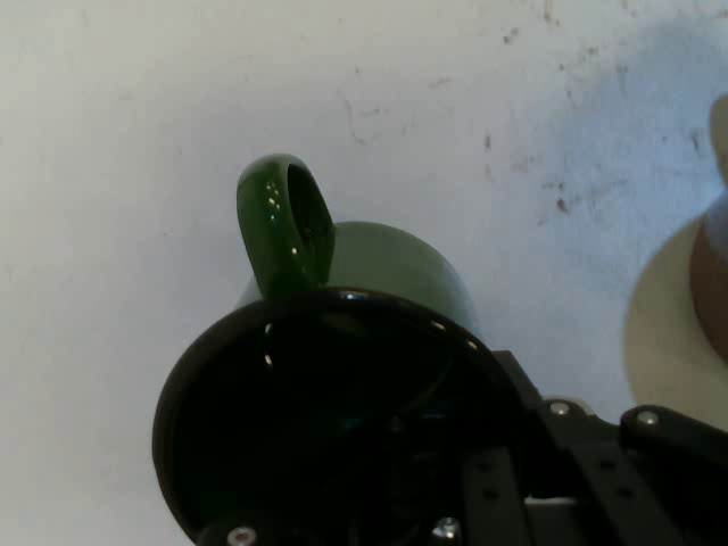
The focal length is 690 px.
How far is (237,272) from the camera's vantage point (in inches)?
11.20

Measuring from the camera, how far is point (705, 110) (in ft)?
0.804

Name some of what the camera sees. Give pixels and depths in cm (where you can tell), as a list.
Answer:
- green mug (340, 341)
- wooden stand (710, 274): 23.0 cm

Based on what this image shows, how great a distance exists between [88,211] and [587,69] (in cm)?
21.6

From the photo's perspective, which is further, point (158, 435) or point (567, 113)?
point (567, 113)

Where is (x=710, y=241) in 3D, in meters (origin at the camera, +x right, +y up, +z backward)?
(0.116, 0.010, -0.233)

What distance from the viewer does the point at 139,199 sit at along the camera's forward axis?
300 mm

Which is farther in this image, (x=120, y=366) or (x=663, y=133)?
(x=120, y=366)

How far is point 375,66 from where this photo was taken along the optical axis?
280 mm

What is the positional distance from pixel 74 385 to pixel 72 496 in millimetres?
46

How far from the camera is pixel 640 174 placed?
0.248m

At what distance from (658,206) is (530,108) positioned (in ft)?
0.192

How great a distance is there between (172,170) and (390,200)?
0.098 metres

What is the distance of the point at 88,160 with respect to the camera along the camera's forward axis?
0.309 metres

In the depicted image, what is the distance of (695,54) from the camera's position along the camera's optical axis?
248 millimetres

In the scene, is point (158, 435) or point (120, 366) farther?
point (120, 366)

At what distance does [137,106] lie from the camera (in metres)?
0.306

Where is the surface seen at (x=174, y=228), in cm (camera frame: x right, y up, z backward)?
(-8.1, 1.9, -29.5)
